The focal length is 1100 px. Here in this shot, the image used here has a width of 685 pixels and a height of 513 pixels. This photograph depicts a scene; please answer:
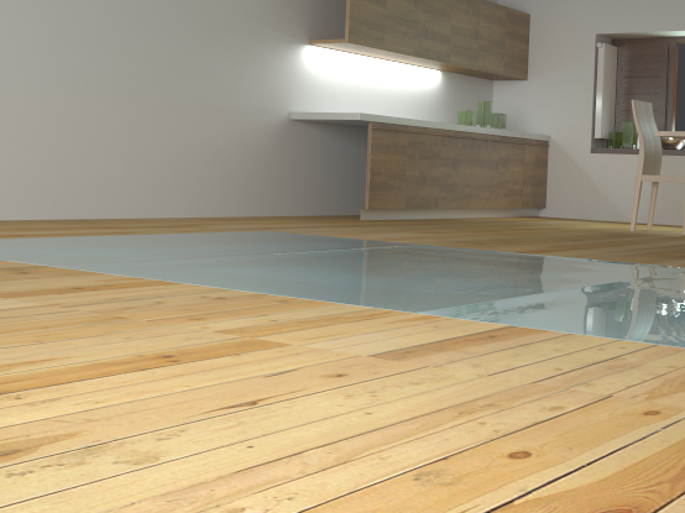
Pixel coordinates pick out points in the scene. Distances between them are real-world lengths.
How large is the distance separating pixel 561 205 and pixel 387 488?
31.4ft

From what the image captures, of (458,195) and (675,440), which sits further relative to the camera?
(458,195)

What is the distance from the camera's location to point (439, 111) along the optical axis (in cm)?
1018

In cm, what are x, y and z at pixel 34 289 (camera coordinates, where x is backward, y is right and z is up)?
(-311, -86, -9)

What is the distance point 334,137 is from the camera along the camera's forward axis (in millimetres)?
8861

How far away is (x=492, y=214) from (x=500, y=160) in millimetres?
504

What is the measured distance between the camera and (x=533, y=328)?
274 cm

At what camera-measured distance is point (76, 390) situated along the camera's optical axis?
1801 mm

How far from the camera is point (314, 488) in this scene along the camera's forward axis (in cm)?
131

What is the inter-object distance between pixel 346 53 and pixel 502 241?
315 cm

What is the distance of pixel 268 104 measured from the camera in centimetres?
815

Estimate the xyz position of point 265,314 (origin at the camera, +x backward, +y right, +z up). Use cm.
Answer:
(-279, -19, -14)

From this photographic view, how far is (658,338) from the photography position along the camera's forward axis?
8.72 feet

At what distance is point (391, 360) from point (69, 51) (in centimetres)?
495

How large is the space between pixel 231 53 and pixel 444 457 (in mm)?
6601

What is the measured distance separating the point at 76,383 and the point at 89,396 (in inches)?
4.0

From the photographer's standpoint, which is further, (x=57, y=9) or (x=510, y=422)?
(x=57, y=9)

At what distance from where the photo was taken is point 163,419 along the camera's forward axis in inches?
63.8

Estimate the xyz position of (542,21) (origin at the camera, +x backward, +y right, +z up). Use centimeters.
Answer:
(-1064, 197, 232)

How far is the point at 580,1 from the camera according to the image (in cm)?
1040

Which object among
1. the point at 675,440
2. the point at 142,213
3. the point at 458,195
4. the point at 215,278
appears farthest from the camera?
the point at 458,195

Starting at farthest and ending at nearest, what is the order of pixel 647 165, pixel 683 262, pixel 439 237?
1. pixel 647 165
2. pixel 439 237
3. pixel 683 262

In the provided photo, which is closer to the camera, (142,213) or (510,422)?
(510,422)
